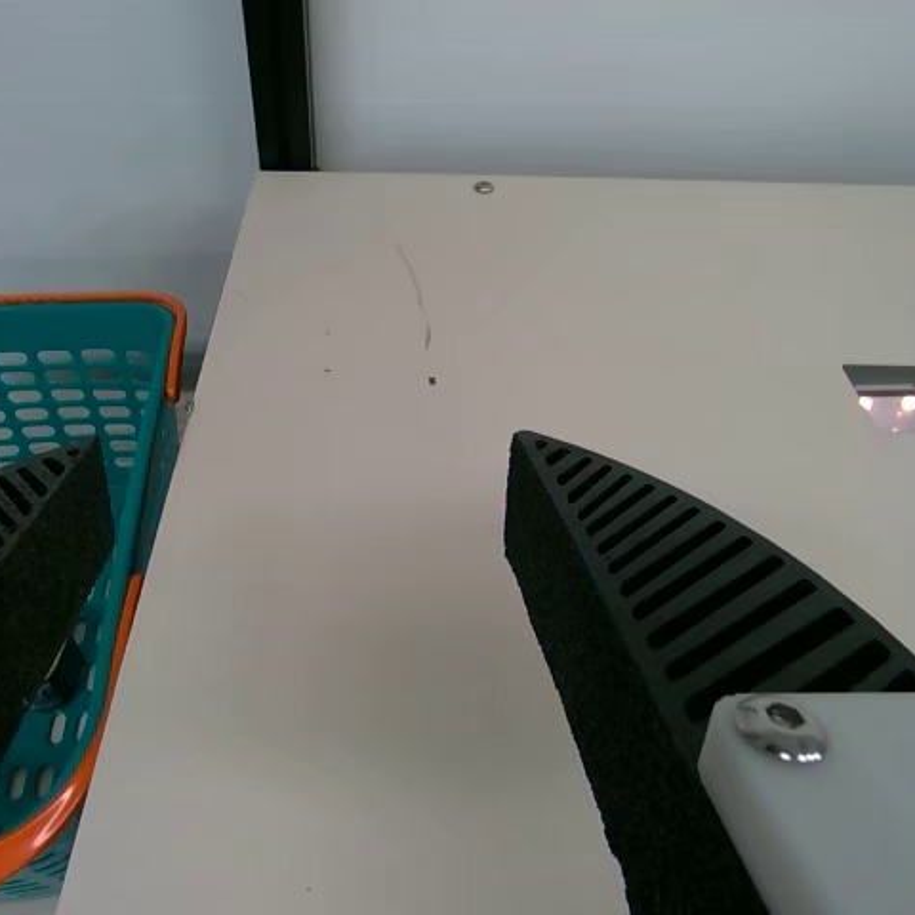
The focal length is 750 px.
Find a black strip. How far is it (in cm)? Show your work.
Location: (275, 119)
Opposite edges: (251, 87), (310, 83)
Size in the image = sqrt((310 - 251)^2 + (87 - 83)^2) = 59 px
Physical size ≈ 4.2 cm
Distance = focal length * physical size / size in the image = 750 * 4.2 / 59 = 53.4 cm
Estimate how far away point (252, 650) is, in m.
0.307
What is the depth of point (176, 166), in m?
0.615
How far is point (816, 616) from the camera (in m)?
0.082
